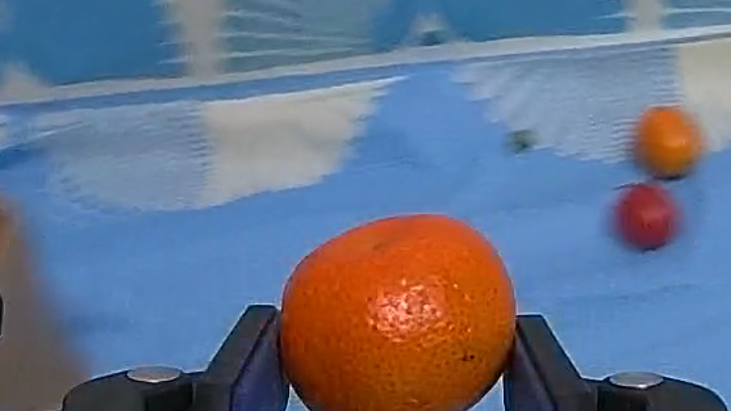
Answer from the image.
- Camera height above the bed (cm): 34
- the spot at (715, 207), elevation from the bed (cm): 0
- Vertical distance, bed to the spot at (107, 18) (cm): 7
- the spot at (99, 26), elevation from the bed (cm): 6
